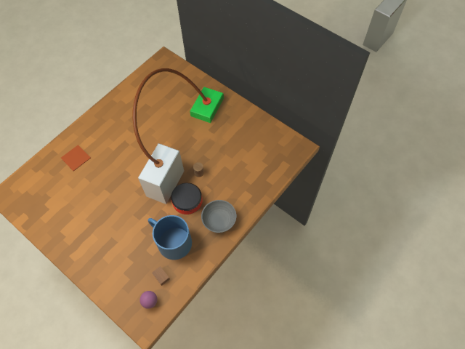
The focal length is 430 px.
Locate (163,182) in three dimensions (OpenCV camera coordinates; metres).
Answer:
(-0.181, 0.020, 1.127)

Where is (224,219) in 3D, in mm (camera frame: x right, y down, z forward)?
(-23, 125, 1188)

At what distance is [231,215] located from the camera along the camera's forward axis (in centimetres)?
118.5

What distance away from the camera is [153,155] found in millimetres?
1156

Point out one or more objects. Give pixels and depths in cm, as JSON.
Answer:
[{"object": "can", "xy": [187, 198], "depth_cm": 118.5}, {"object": "cylinder", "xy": [198, 169], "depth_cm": 122.5}]

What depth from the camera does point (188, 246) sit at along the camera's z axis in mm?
1121

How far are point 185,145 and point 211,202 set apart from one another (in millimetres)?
221

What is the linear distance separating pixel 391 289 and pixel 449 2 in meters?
1.95

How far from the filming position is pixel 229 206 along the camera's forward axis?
1.19 m

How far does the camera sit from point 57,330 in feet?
6.13

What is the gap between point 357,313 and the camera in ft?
6.18

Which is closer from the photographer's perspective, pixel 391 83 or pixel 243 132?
pixel 243 132

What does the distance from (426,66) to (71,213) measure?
2.19m

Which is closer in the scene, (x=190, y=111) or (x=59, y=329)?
(x=190, y=111)

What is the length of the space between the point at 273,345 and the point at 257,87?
1.08 meters

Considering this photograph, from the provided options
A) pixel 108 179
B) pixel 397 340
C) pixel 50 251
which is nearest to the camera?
pixel 50 251

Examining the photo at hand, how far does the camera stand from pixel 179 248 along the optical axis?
42.44 inches

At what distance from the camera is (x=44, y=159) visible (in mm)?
1291
